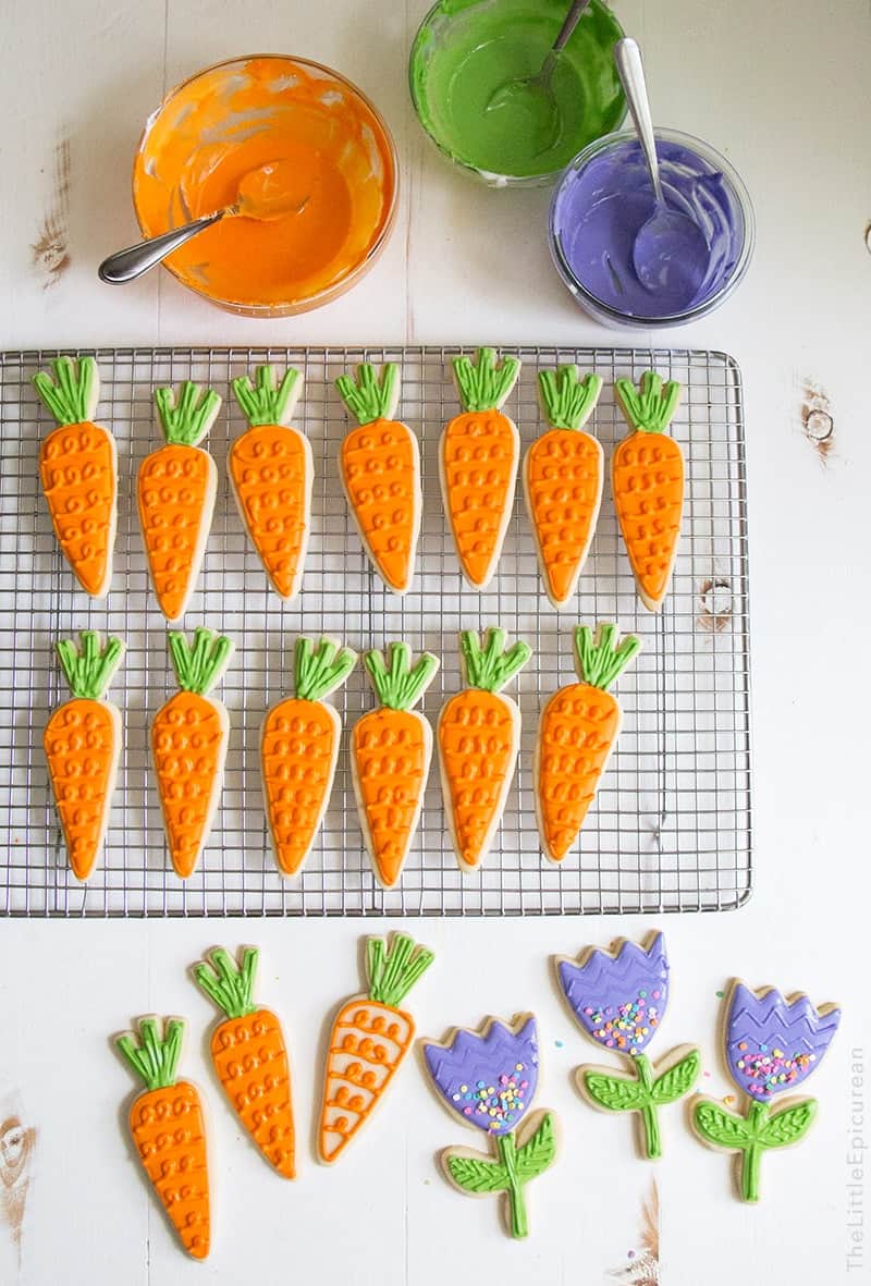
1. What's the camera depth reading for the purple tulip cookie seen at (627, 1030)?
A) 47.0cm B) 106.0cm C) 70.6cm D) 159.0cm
C)
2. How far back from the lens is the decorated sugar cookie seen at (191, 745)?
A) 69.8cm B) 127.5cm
A)
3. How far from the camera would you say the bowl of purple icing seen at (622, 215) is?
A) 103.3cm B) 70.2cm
B)
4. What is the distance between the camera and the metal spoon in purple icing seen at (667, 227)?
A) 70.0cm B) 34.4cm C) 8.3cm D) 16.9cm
A)
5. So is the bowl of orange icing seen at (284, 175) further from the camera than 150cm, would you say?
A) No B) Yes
A)
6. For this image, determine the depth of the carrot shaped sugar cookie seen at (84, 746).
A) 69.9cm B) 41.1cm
A)
